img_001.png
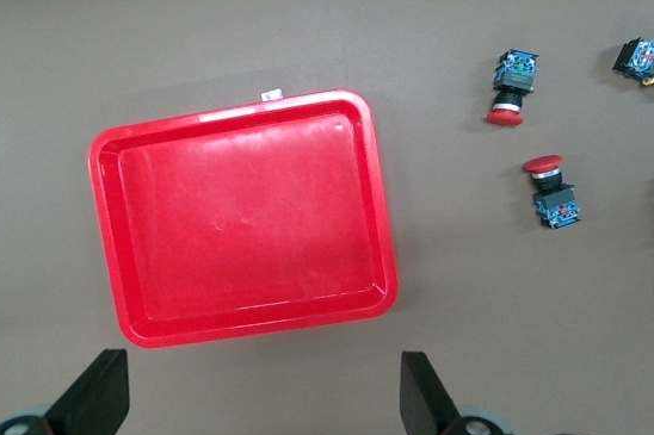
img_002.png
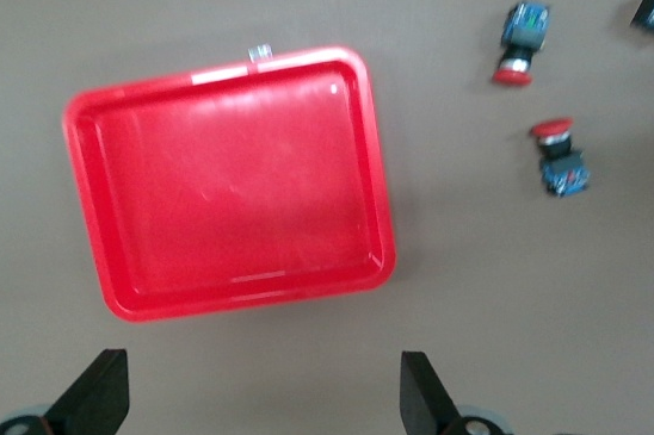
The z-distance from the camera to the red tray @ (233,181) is 52 centimeters.
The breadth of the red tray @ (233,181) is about 33 centimeters.
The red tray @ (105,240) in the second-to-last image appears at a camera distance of 54 centimeters.
